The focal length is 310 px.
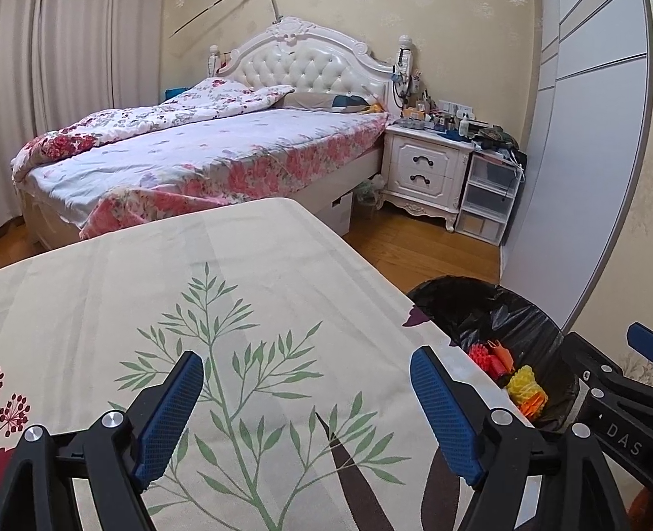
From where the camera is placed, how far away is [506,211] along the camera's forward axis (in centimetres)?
165.6

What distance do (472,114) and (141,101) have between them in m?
2.98

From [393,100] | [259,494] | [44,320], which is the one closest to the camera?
[259,494]

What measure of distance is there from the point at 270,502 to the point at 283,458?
0.03 m

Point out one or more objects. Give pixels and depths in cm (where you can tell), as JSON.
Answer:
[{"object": "wardrobe", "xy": [581, 136]}, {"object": "bed", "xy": [211, 156], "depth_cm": 77.2}, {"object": "white nightstand", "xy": [426, 166], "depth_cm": 173.3}, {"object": "floral tablecloth", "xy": [150, 298], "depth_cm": 27.6}]

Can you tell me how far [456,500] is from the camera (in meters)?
0.14

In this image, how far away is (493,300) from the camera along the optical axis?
1.445ft

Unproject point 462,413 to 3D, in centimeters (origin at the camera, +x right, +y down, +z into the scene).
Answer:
(4.0, 4.2, 7.6)

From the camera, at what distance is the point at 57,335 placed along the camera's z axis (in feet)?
0.70

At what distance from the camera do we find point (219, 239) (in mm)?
375

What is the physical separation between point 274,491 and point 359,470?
0.176 feet

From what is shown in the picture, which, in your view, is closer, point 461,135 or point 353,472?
point 353,472

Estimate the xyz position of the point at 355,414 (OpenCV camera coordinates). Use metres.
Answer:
(0.021, 0.101, 0.195)

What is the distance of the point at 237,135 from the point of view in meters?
1.03

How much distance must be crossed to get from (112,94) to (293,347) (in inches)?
124.92

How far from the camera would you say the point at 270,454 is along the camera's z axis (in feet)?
0.55

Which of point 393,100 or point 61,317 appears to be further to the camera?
point 393,100

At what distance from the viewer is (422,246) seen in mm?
1680
